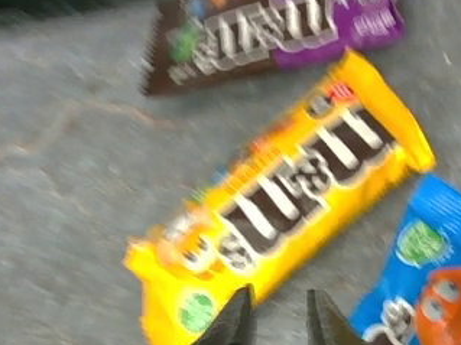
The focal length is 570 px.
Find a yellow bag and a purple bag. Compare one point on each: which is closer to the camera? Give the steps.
Yellow bag: at (347, 143), depth ≈ 20.9 cm
Purple bag: at (325, 3), depth ≈ 24.2 cm
Depths: 20.9 < 24.2
Closer: yellow bag
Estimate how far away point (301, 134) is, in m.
0.217
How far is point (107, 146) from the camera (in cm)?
29.5
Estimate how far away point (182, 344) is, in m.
0.214
